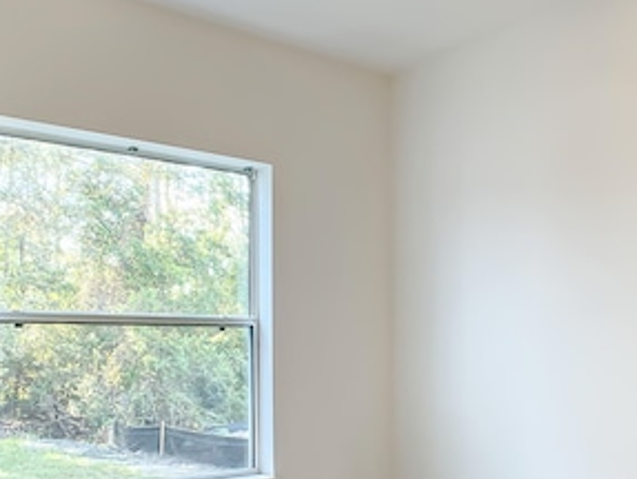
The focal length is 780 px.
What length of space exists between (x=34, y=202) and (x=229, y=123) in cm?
92

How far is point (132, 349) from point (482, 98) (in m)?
1.96

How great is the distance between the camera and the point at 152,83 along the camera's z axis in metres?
3.54

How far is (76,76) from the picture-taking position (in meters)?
3.36

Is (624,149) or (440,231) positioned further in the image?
(440,231)

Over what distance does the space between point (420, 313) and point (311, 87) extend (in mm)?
1246

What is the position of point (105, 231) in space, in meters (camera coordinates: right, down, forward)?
(-0.87, -0.02, 3.47)

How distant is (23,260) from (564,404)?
227cm

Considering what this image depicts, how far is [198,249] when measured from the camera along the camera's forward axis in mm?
3726

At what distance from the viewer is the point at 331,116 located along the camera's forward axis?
4.09m

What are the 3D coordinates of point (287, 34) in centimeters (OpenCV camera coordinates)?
(-12, -93, 384)

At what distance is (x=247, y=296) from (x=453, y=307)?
100 centimetres

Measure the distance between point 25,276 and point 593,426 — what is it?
2.35 m

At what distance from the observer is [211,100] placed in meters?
3.71

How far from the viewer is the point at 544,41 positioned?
345 cm

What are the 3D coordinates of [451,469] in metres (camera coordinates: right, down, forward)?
(0.65, 1.13, 3.70)

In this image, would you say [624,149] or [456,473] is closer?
[624,149]

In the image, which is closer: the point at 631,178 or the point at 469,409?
the point at 631,178

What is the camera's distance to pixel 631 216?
9.87 feet

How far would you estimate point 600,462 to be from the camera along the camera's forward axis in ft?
9.84

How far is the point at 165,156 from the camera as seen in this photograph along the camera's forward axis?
366 cm
